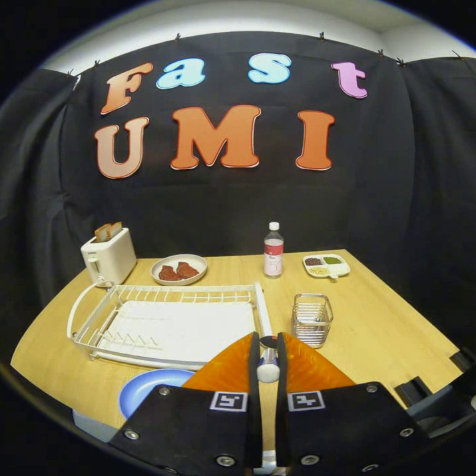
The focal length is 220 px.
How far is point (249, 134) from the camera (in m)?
0.740
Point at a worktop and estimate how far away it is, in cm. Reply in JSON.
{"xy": [386, 323], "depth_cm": 42.9}
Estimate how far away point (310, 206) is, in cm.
88.3
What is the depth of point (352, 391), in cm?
6.4
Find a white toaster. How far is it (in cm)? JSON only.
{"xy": [108, 256], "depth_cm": 52.5}
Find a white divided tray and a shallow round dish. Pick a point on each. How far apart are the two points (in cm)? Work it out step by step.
White divided tray: at (326, 265), depth ~ 71.8 cm
Shallow round dish: at (178, 269), depth ~ 69.3 cm
Difference in the image plane ~ 50.1 cm
Depth difference = 71.8 - 69.3 = 2.5 cm
Distance = sqrt(difference in the image plane**2 + depth difference**2) = sqrt(50.1**2 + 2.5**2) = 50.2 cm
